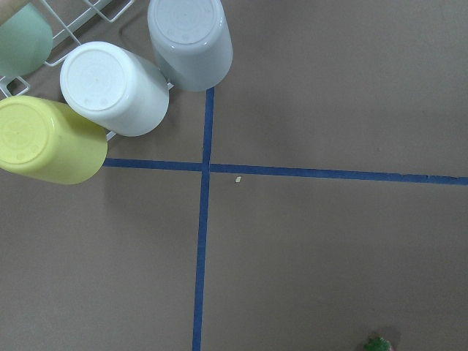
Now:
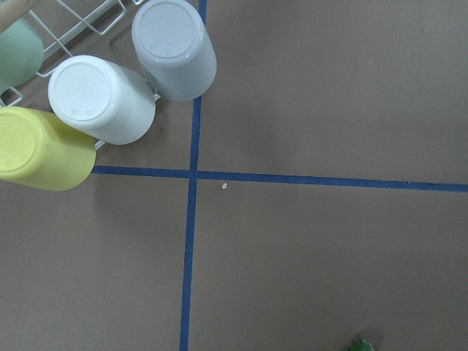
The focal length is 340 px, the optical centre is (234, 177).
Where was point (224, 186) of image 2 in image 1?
[237, 180]
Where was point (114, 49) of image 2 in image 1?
[124, 37]
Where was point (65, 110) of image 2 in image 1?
[78, 100]
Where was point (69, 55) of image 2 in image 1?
[78, 43]
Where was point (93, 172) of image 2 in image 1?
[105, 165]
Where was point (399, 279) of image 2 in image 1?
[418, 276]
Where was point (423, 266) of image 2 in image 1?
[443, 262]
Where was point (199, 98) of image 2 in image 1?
[213, 88]
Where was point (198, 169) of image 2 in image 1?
[211, 162]
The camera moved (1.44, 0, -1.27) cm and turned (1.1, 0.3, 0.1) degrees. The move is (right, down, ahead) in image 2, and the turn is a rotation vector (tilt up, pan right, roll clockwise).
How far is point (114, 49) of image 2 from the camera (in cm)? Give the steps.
Match in image 1: (124, 37)
Lens distortion: small
Corrected for the turn = (124, 37) rotated by (-1.1, -0.3, -0.1) degrees = (123, 45)
Parallax in x = 123 - 114 = 9 px, too small to triangulate
Depth by eye: about 41.8 cm
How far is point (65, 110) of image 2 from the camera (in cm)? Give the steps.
Match in image 1: (78, 100)
Lens distortion: small
Corrected for the turn = (78, 100) rotated by (-1.1, -0.3, -0.1) degrees = (76, 107)
Parallax in x = 76 - 65 = 11 px
Pixels from centre = 76 - 234 = -158 px
Depth = (focal length * move right - pixels from centre * move ahead) / parallax = (340 * 1.44 - (-158) * (-1.27)) / 11 = (489.6 - 200.66) / 11 = 288.94 / 11 = 26.3 cm
